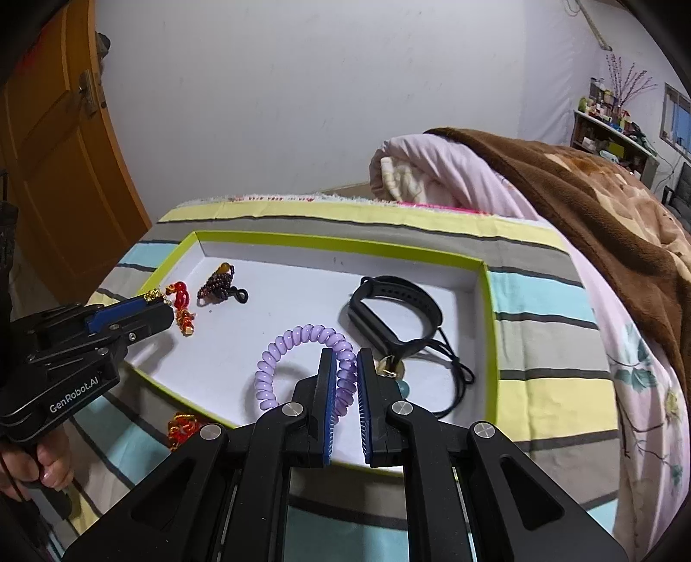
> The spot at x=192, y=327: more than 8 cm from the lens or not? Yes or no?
Yes.
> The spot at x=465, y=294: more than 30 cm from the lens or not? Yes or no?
No.
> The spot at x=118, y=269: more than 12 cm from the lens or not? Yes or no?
Yes.
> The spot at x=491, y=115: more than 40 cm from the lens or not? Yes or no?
Yes.
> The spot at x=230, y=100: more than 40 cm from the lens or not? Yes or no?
Yes.
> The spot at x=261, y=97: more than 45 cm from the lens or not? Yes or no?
Yes.
